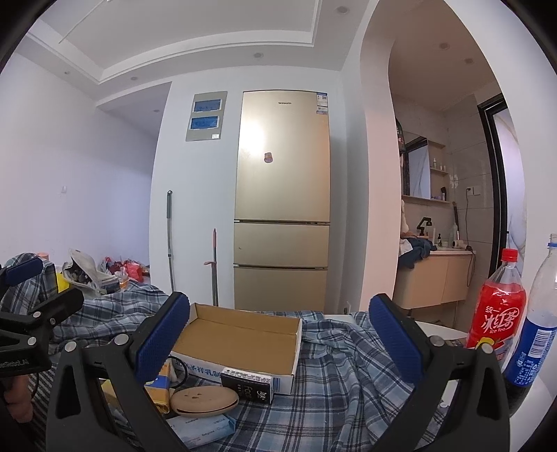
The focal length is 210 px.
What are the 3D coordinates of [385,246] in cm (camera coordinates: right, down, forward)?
(67.9, 8.9, 122.4)

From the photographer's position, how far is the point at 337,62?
147.3cm

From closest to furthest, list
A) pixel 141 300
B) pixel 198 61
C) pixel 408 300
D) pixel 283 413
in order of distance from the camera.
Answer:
pixel 283 413 < pixel 141 300 < pixel 408 300 < pixel 198 61

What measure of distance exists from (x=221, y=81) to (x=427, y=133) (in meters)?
2.088

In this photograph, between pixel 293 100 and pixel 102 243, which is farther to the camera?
pixel 102 243

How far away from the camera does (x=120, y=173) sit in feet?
8.382

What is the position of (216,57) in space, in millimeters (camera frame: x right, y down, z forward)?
(-578, -1642, 1444)

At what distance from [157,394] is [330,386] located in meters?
0.233

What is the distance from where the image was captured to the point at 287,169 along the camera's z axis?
1.147 meters

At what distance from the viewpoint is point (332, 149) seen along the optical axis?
65.44 inches

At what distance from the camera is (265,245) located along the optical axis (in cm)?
116.8

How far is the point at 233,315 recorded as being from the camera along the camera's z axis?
429 millimetres

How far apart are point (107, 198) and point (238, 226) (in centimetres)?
260.1

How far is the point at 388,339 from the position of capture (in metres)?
0.079

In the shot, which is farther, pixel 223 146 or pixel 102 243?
pixel 102 243

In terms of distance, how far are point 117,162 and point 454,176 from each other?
434.3cm

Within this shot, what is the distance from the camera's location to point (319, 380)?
10.45 inches
